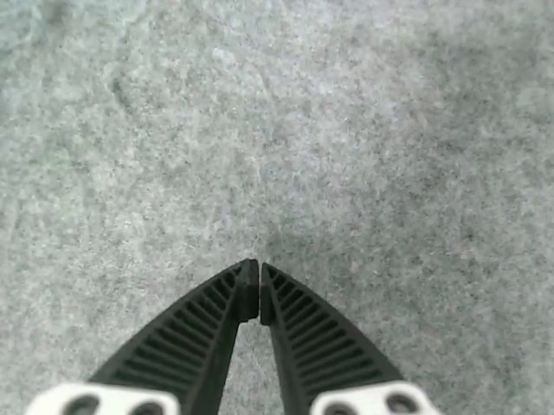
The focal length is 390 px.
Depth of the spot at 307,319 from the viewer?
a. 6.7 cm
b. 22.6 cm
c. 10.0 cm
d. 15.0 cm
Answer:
c
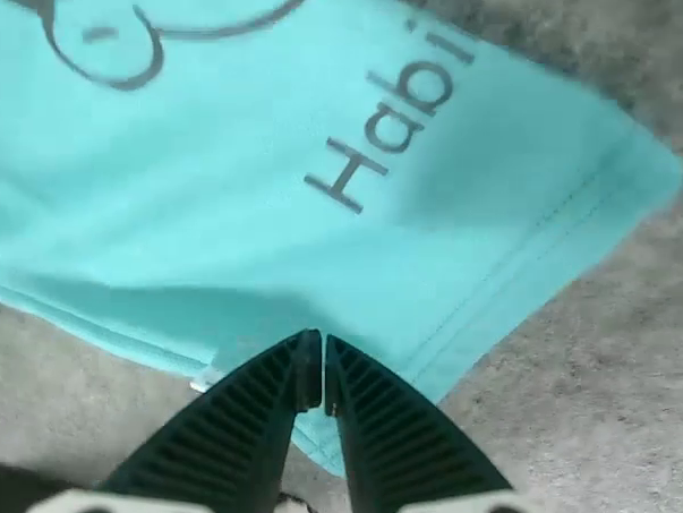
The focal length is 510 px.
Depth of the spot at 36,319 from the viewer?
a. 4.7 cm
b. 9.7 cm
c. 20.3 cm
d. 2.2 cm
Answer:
c
